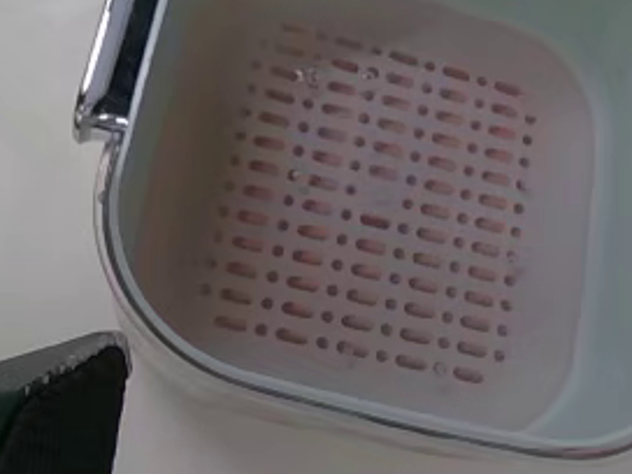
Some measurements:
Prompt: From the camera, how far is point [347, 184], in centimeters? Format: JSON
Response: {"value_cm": 27.3}

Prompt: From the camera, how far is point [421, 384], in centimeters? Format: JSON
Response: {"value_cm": 26.0}

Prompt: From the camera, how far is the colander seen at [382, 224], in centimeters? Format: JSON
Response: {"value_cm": 27.2}

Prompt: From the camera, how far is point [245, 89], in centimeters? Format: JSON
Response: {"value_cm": 27.3}

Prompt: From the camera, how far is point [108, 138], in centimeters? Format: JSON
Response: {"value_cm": 20.3}

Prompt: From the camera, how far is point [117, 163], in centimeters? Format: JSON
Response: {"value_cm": 19.3}

